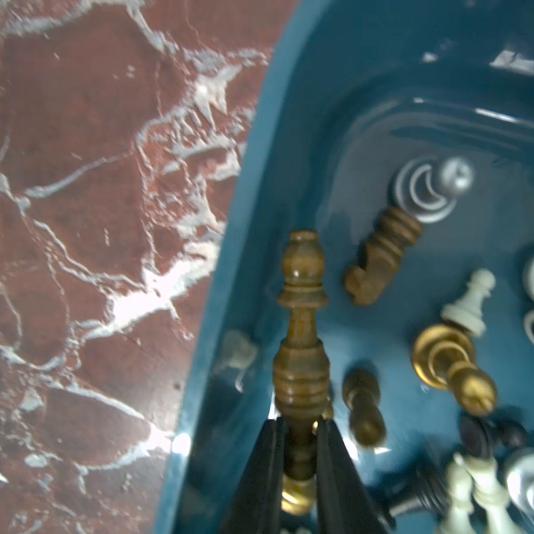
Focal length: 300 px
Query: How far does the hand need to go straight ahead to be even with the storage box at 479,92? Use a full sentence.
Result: Depth-wise, along the approach, the storage box at 479,92 lies in front of the fingers by 0.066 meters.
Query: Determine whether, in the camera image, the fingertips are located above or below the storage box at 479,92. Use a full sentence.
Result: The fingertips appear below the storage box at 479,92 in the camera image.
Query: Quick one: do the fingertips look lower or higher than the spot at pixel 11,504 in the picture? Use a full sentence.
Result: In the picture, the fingertips appear higher than the spot at pixel 11,504.
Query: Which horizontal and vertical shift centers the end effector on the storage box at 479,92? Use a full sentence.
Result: Centering the claw on the storage box at 479,92 means moving it 0.068 meters right and 0.091 meters up.
